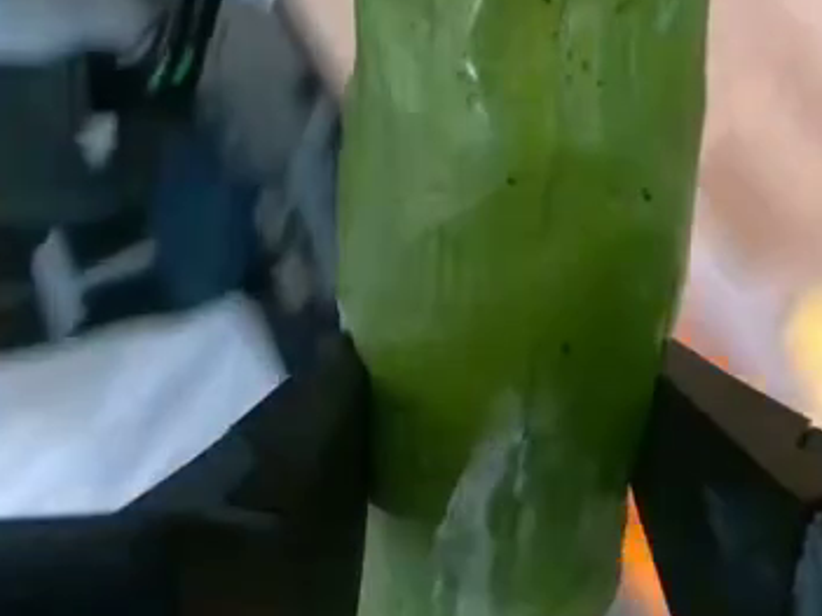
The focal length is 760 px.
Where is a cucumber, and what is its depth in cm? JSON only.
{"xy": [525, 104], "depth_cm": 7.7}
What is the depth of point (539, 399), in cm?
8.5
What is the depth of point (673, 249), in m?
0.085
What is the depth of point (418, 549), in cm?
9.3
